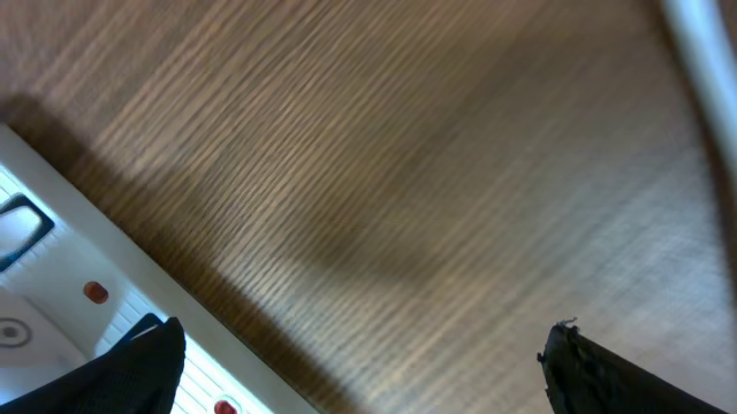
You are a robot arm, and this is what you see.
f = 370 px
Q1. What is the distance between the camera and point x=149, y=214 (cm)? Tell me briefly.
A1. Maybe 13.1 cm.

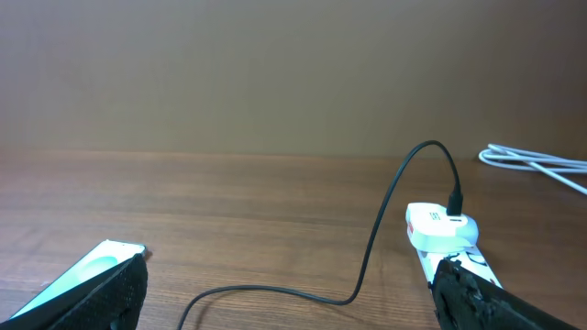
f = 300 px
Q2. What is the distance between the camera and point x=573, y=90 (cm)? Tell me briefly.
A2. Maybe 53.8 cm.

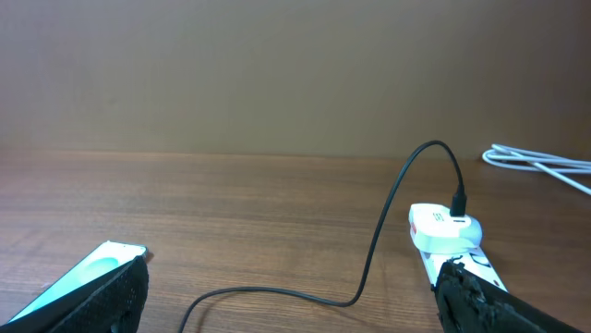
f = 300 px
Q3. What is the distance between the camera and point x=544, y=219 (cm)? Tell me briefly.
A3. Maybe 42.4 cm.

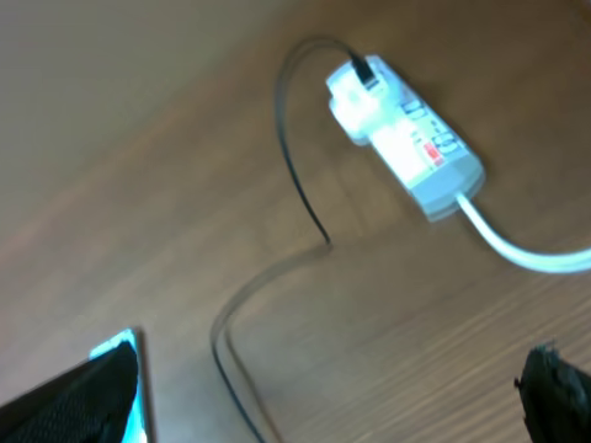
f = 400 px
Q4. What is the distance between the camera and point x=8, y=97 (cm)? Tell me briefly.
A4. Maybe 54.7 cm.

